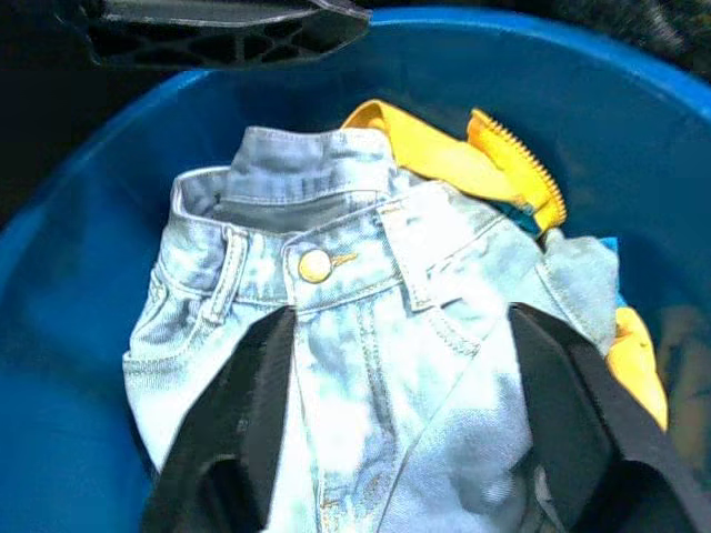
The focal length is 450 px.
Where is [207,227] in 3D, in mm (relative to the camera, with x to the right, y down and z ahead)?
(-79, -18, 240)

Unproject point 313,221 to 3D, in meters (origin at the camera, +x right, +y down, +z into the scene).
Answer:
(-0.023, -0.021, 0.241)

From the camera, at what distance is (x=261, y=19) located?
0.354 feet

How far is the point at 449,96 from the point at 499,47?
0.123ft

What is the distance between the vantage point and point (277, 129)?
26.4 centimetres

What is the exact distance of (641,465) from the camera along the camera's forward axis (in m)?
0.06

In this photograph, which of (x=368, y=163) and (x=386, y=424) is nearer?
(x=386, y=424)

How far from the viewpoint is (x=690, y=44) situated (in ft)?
0.56

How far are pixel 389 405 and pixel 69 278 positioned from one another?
0.17 meters

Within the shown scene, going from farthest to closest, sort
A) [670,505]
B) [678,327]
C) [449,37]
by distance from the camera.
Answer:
[449,37] → [678,327] → [670,505]

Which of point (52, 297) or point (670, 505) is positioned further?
point (52, 297)

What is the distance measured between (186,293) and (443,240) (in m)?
0.14

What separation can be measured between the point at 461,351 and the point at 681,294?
0.303 feet

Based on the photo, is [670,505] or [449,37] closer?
[670,505]

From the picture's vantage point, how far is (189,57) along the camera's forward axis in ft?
0.37

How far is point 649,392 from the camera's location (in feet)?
0.61

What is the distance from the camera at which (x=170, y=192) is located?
0.25m

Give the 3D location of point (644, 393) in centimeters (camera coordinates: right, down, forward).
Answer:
(12.0, 5.5, 18.6)

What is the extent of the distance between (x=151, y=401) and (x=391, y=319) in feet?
0.41

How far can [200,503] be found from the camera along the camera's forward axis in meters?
0.06

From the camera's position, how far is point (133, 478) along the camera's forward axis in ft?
0.72

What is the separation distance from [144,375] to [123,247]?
0.230 feet

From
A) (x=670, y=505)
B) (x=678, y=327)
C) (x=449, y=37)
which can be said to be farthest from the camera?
(x=449, y=37)
